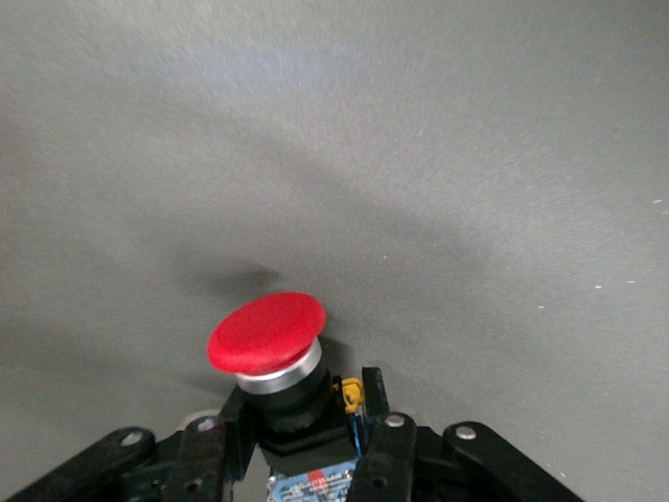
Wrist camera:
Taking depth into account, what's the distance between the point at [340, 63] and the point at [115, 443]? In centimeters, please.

13.3 cm

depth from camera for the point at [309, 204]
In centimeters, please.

14.9 cm

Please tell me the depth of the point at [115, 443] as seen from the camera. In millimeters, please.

106 mm

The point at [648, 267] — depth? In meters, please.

0.165 m

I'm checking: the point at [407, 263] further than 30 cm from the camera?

No

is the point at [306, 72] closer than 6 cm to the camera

No

